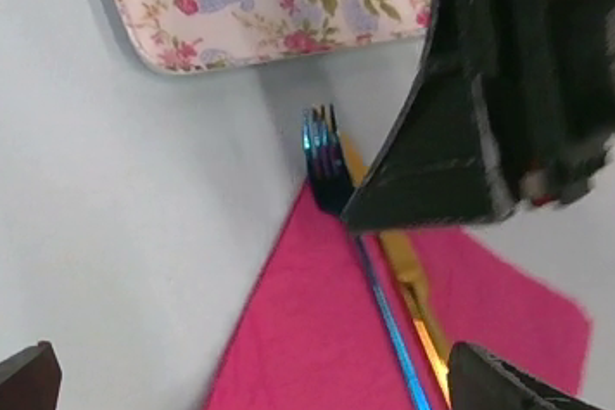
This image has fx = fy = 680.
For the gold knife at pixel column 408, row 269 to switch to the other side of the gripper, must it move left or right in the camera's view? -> Left.
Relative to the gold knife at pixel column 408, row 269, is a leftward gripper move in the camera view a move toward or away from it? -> Away from.
